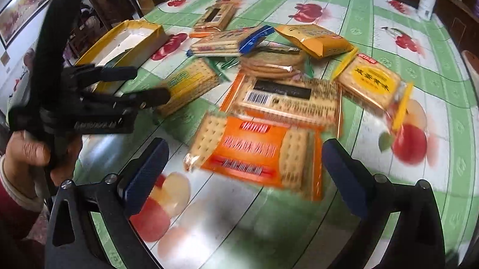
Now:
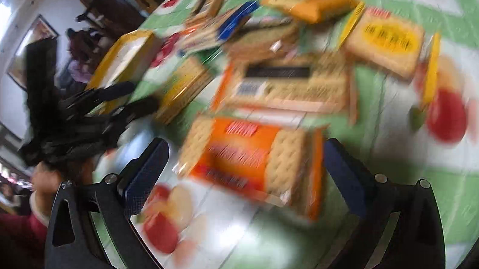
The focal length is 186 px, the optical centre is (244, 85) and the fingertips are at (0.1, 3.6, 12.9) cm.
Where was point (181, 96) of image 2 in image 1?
[189, 92]
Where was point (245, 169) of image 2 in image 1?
[261, 159]
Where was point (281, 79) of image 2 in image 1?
[286, 94]
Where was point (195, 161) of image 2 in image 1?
[210, 151]
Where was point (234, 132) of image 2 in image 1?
[250, 129]
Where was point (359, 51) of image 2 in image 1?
[348, 85]
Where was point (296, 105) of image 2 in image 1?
[297, 115]
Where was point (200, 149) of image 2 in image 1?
[214, 141]
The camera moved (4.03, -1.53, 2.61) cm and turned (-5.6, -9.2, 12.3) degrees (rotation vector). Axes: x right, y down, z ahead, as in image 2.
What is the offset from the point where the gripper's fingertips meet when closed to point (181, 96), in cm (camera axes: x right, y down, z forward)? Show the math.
Match in image 1: (189, 92)
Lens distortion: small
Corrected for the turn = (189, 92) rotated by (5.6, 9.2, -12.3) degrees = (221, 82)
Parallax in x = 221 - 181 = 40 px
Pixels from centre = 221 - 244 = -23 px
Depth = (focal length · move right - pixels from centre · move ahead) / parallax = (186 · 4.03 - (-23) · 2.61) / 40 = (749.58 - (-60.03)) / 40 = 809.61 / 40 = 20.2 cm
Right of the camera ≈ -7.1 cm
Down from the camera ≈ 1.2 cm
Offset = (right, down, depth) - fingertips = (-7.1, 1.2, 20.2) - (0.1, 3.6, 12.9) = (-7.2, -2.4, 7.3) cm
If I closed now, would that point be between the fingertips? no
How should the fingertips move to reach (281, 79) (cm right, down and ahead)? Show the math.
Match in image 1: (286, 94)
Lens distortion: small
Corrected for the turn = (286, 94) rotated by (5.6, 9.2, -12.3) degrees = (318, 63)
Parallax in x = 318 - 281 = 37 px
Pixels from centre = 318 - 244 = 74 px
Depth = (focal length · move right - pixels from centre · move ahead) / parallax = (186 · 4.03 - 74 · 2.61) / 37 = (749.58 - 193.14) / 37 = 556.44 / 37 = 15.0 cm
Right of the camera = (x - centre x) · depth / focal length = (281 - 244) · 15.0 / 186 = 3.0 cm
Down from the camera = (y - centre y) · depth / focal length = (79 - 85) · 15.0 / 186 = -0.5 cm
Offset = (right, down, depth) - fingertips = (3.0, -0.5, 15.0) - (0.1, 3.6, 12.9) = (2.9, -4.1, 2.1) cm
If I closed now, would that point be between the fingertips? no
